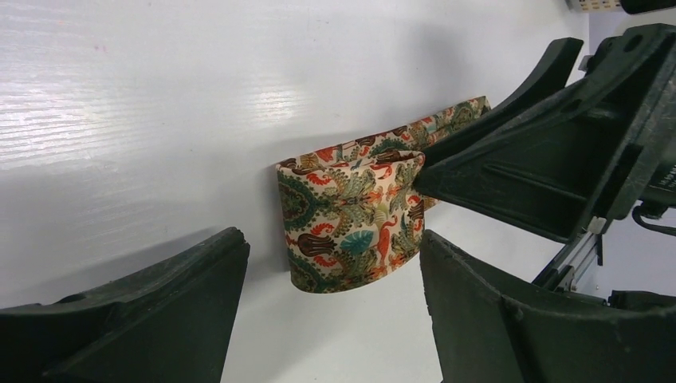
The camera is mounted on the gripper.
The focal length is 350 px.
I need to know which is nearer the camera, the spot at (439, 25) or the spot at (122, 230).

The spot at (122, 230)

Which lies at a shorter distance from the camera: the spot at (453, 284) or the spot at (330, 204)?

The spot at (453, 284)

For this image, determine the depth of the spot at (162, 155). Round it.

Around 15 cm

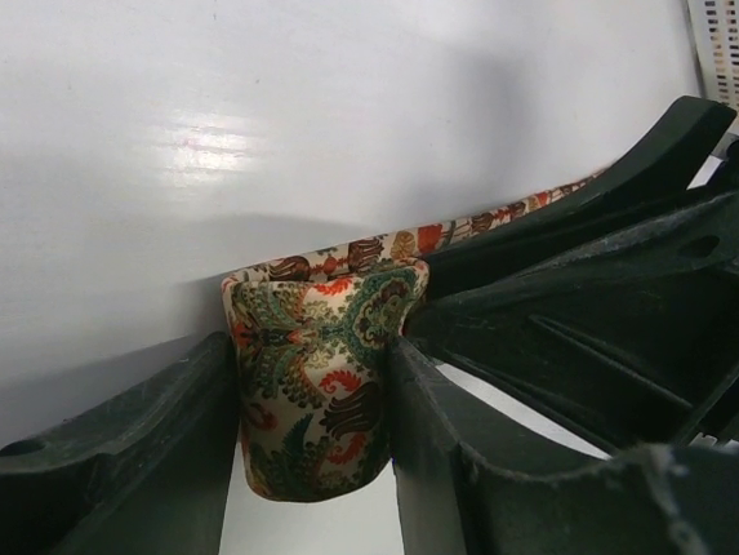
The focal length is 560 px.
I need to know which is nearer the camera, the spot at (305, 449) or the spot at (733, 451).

The spot at (733, 451)

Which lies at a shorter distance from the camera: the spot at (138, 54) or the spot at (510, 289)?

The spot at (138, 54)

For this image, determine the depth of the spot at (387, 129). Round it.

Around 19 cm

